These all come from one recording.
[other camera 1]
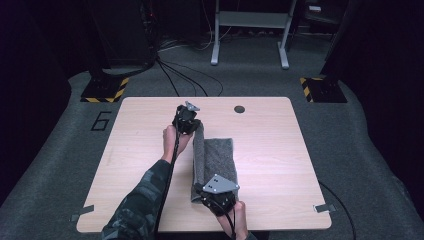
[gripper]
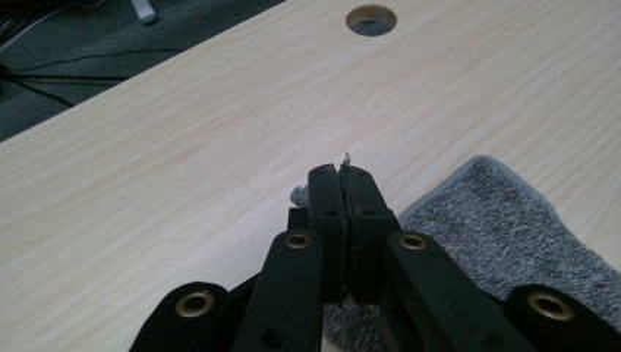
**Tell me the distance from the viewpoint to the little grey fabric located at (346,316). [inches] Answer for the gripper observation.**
about 6.9 inches

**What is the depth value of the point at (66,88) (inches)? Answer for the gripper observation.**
about 49.1 inches

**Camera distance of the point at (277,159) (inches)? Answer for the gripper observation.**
about 9.6 inches

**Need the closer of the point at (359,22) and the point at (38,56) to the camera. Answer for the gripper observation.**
the point at (359,22)

